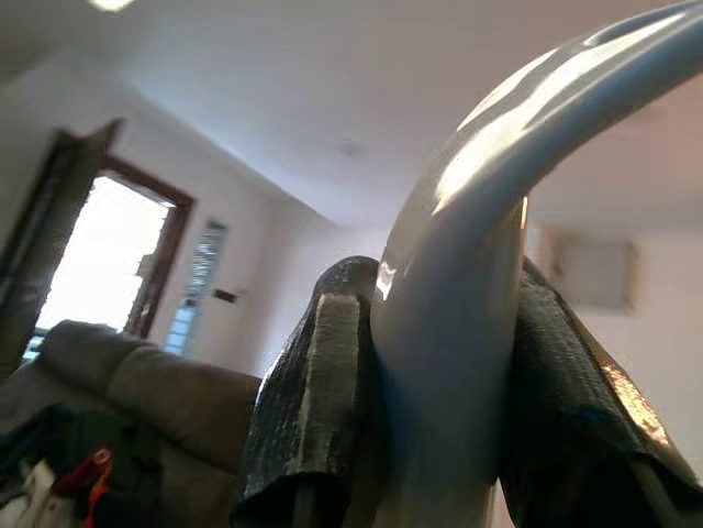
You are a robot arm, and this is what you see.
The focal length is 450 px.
1. i need the depth for point (481, 384)
Roughly is fine. Reply in plain English.
6 cm from the camera.
2. Let me know whether point (389, 454) is farther from the camera than 3 cm. True or false?
True.
3. Is point (420, 432) more distant from the camera than 9.6 cm? True or false?
False.
4. please estimate depth for point (452, 496)
Roughly is fine. Reply in plain English.
7 cm, roughly.
5. How far from the camera would you say point (456, 442) is? Roughly is fine. Reply in plain English.
Maybe 7 cm.
6. depth of point (462, 349)
Roughly is fine. Reply in plain English.
It's 6 cm away.
7. How far off is point (480, 508) from whoever took this picture? Roughly is fine. Reply in plain English.
7 cm or so.
